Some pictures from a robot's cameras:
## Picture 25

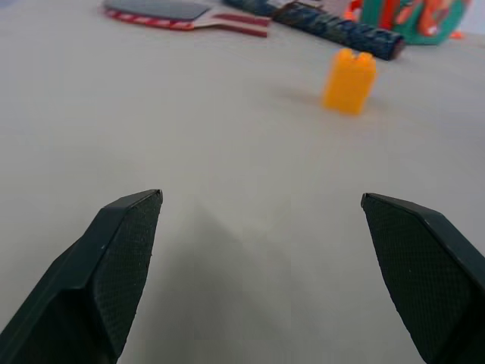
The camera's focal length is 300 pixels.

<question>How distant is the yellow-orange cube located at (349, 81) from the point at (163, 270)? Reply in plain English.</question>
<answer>Just about 8.0 inches.</answer>
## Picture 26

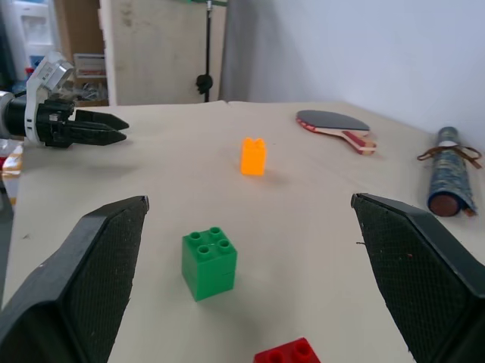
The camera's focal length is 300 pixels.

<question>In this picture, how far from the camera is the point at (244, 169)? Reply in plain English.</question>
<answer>Looks like 15.8 inches.</answer>
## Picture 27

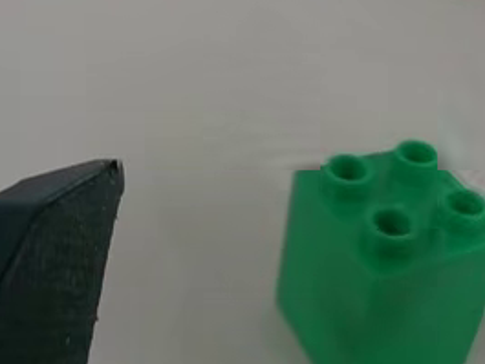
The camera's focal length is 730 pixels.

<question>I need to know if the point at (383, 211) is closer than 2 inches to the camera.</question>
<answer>No.</answer>
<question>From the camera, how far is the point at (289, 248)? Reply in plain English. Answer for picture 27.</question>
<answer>5.8 inches, roughly.</answer>
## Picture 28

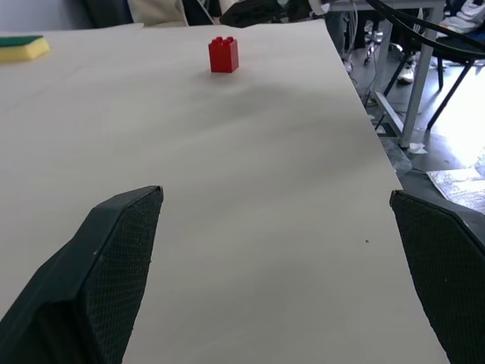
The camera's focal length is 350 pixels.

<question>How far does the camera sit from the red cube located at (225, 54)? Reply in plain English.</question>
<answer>Around 18.1 inches.</answer>
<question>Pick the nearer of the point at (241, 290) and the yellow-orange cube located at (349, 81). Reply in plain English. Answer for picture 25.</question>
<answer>Looks like the point at (241, 290).</answer>
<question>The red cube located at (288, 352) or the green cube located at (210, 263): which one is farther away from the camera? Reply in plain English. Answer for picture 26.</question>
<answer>The green cube.</answer>
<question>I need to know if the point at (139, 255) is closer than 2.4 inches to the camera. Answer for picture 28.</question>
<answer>No.</answer>
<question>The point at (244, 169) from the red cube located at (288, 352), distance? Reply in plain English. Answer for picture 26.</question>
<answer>I get 10.7 inches.</answer>
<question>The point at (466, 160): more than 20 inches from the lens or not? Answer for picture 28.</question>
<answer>Yes.</answer>
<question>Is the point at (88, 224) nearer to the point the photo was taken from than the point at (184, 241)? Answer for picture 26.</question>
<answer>Yes.</answer>
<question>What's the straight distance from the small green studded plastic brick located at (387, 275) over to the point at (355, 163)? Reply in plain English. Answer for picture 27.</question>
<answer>approx 1.0 inches</answer>
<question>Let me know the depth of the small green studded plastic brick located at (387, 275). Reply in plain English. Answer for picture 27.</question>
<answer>Looks like 4.7 inches.</answer>
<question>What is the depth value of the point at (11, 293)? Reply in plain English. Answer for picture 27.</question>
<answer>2.7 inches.</answer>
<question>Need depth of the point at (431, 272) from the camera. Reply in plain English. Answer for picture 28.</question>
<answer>Depth: 3.1 inches.</answer>
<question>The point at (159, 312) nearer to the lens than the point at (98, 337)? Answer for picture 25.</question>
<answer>No.</answer>
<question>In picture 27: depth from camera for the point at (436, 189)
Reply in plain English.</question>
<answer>About 5.4 inches.</answer>
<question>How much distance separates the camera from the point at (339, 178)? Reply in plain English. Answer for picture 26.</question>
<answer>I'd estimate 17.0 inches.</answer>
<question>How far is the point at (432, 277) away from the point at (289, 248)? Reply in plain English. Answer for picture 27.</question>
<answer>Looks like 1.3 inches.</answer>
